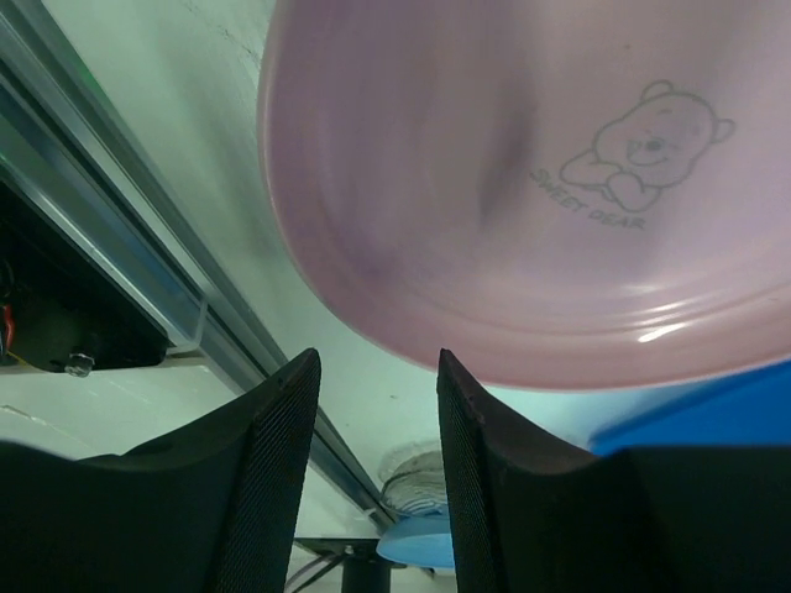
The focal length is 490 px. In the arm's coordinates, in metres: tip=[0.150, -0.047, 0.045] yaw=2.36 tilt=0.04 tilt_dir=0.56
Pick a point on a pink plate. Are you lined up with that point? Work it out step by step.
Pink plate: at (539, 188)
Where the gripper would land: (380, 269)
Gap right in the image ~ 0.049 m
Gap up in the image ~ 0.034 m
Image right, in the arm's axes = (cos(yaw), sin(yaw)) = (cos(2.36), sin(2.36)) = (-0.710, 0.704)
Image up, in the arm's axes = (-sin(yaw), cos(yaw)) = (-0.704, -0.710)
Move = gap right * image right + gap up * image up = 0.049 * (-0.710, 0.704) + 0.034 * (-0.704, -0.710) = (-0.059, 0.010) m
Target = tip + move = (0.150, -0.047) + (-0.059, 0.010) = (0.091, -0.037) m
Length of the move = sqrt((-0.059)**2 + 0.010**2) = 0.060 m
Lined up (within 0.02 m)? 0.060 >= 0.02, so no
